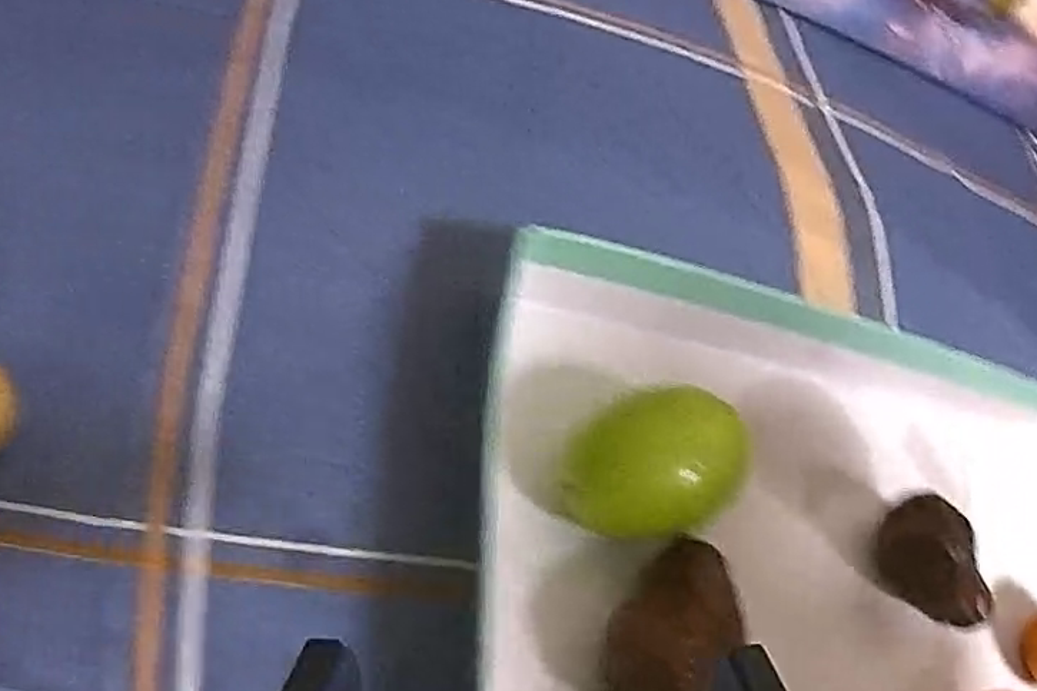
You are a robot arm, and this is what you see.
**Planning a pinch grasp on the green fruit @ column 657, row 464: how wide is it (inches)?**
Just about 1.9 inches.

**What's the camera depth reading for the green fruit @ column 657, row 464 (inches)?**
Close to 8.2 inches.

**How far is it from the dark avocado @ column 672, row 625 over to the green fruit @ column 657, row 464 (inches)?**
They're about 1.5 inches apart.

